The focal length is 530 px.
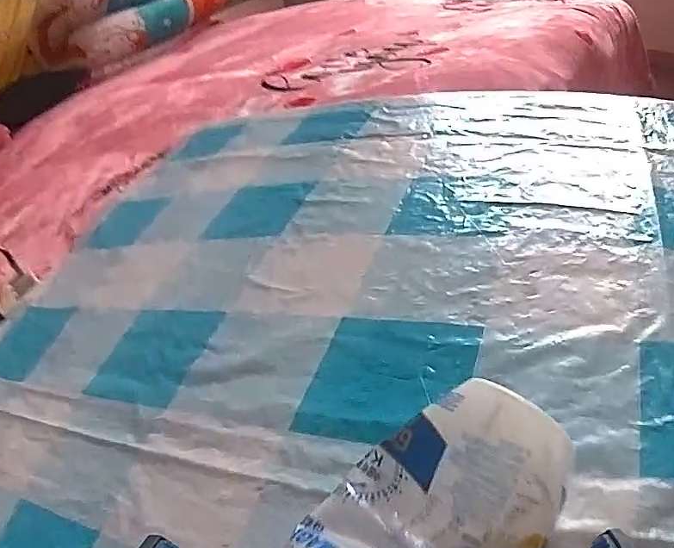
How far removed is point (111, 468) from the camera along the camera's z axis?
0.604 feet

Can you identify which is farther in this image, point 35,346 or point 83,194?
point 83,194

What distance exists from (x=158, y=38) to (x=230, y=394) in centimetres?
203.0

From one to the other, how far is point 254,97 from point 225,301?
667 millimetres

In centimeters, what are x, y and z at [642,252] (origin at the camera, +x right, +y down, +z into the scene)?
(12.8, -1.5, 20.0)

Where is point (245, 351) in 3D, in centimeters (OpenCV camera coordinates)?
(-3.7, 3.1, 21.4)

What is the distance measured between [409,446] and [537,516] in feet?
0.128

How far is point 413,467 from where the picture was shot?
0.127 m

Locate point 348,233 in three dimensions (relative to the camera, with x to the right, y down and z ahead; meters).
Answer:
(0.005, -0.020, 0.262)

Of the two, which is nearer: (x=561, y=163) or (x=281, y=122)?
(x=561, y=163)

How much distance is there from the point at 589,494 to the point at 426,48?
842mm

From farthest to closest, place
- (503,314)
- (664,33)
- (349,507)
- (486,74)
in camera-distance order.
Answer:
(664,33)
(486,74)
(503,314)
(349,507)

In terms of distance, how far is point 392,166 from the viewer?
30.6 centimetres

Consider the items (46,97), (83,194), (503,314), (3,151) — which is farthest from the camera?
(46,97)

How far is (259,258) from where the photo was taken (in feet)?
0.873

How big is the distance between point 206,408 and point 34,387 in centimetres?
11.9

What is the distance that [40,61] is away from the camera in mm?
1851

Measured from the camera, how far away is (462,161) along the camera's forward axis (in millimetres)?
293

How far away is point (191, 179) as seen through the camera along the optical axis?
0.379 metres

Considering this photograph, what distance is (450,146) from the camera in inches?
12.27

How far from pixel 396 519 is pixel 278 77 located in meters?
0.885

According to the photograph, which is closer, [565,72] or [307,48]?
[565,72]

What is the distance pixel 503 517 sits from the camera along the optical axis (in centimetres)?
10.6
